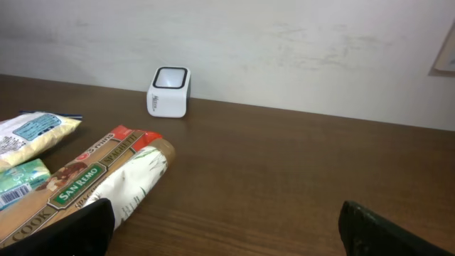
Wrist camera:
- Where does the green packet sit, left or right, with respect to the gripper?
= left
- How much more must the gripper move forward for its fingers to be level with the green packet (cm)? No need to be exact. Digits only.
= 17
